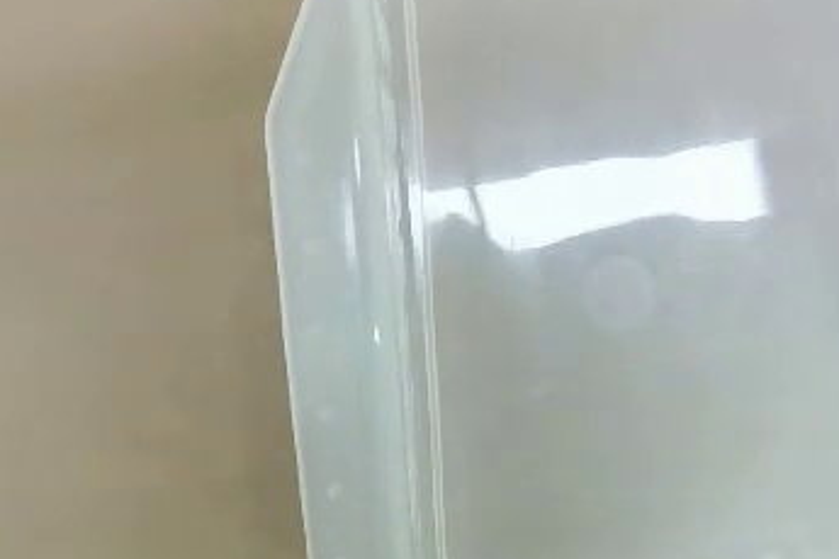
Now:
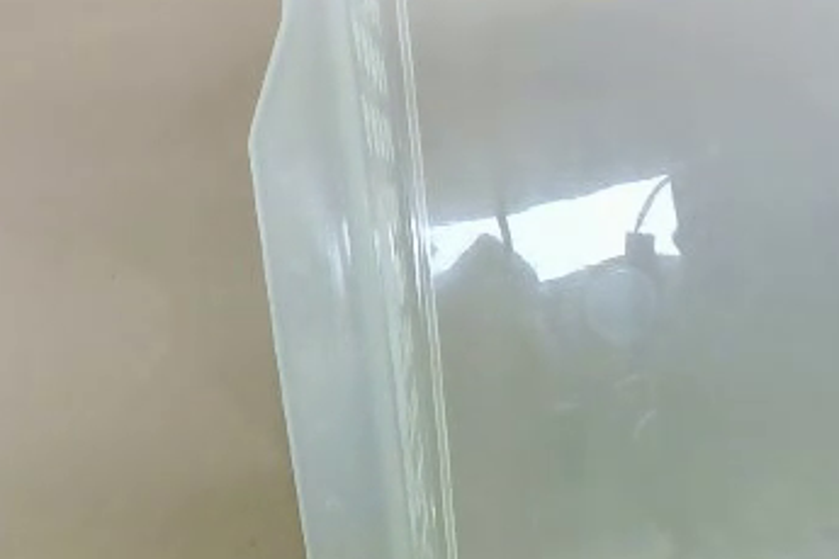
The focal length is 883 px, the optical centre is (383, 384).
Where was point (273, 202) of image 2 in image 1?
moved
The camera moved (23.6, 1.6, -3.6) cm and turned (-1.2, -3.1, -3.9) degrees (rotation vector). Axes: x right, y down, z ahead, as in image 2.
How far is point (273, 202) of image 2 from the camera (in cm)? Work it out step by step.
Match in image 1: it moved, so can't triangulate
Depth ≈ 9.6 cm
